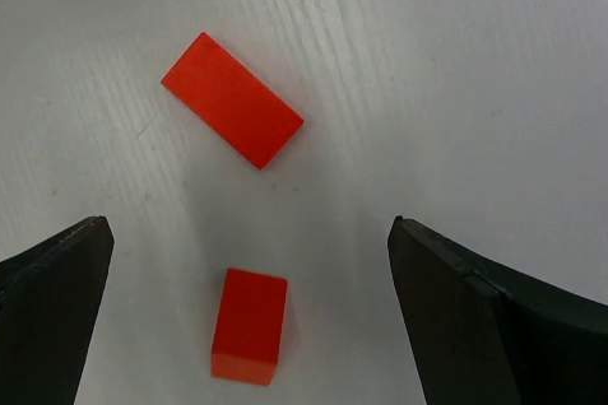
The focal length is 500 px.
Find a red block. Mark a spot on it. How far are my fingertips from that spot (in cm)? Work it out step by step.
Where the fingertips would meet: at (246, 228), depth ≈ 14.9 cm
Red block: at (209, 80), depth ≈ 18.3 cm
Forward = object depth − fingertip depth = 18.3 − 14.9 = 3.4 cm
Right of the fingertips ≈ -1.4 cm
Down from the fingertips ≈ -4.9 cm
Distance = √(forward² + right² + down²) = √(3.4² + (-1.4)² + (-4.9)²) = 6.1 cm
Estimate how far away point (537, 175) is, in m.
0.19
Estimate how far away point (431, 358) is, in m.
0.11
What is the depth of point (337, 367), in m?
0.21
